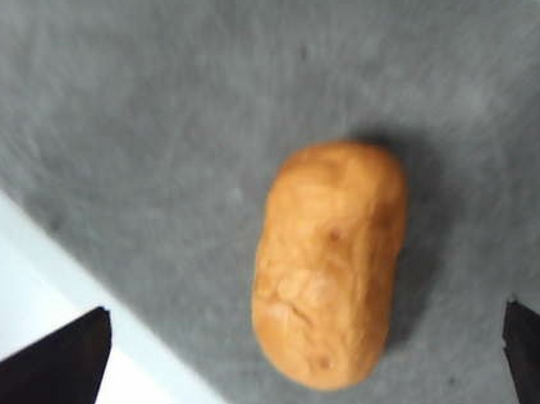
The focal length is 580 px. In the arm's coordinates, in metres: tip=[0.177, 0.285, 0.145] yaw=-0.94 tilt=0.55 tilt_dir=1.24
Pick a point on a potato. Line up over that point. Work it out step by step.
Potato: pixel (332, 235)
Going straight down, the gripper lands at: (384, 288)
Error right in the image ≈ -0.014 m
Error up in the image ≈ 0.018 m
Image right, in the arm's axes = (cos(yaw), sin(yaw)) = (cos(-0.94), sin(-0.94)) = (0.590, -0.808)
Image up, in the arm's axes = (-sin(yaw), cos(yaw)) = (0.808, 0.590)
Move = error right × image right + error up × image up = -0.014 × (0.590, -0.808) + 0.018 × (0.808, 0.590) = (0.006, 0.022) m
New position = tip + move = (0.177, 0.285) + (0.006, 0.022) = (0.183, 0.307) m
Distance to move = √(0.006² + 0.022²) = 0.023 m
Lined up to begin with (within 0.02 m)? 0.023 ≥ 0.02, so no
